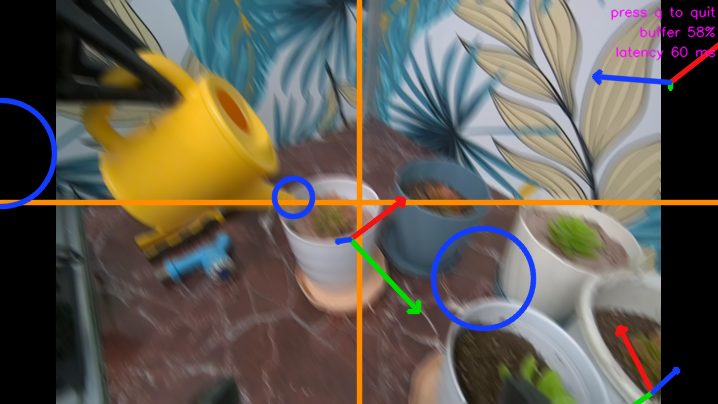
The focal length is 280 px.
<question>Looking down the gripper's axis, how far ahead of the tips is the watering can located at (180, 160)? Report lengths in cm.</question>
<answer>Close to 16.9 cm.</answer>
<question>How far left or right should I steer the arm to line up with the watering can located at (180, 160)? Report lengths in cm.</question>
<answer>Should be 16.0 cm to the left.</answer>
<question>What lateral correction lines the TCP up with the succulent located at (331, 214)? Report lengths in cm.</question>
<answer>About 4.9 cm to the left.</answer>
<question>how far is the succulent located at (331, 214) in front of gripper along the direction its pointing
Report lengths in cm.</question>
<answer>About 26.6 cm.</answer>
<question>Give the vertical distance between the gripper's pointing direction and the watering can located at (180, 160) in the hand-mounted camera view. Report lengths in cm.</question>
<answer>Jog 3.4 cm up.</answer>
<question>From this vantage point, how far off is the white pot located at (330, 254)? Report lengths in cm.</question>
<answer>Estimated at 31.9 cm.</answer>
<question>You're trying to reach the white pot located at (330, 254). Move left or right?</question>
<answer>Left!</answer>
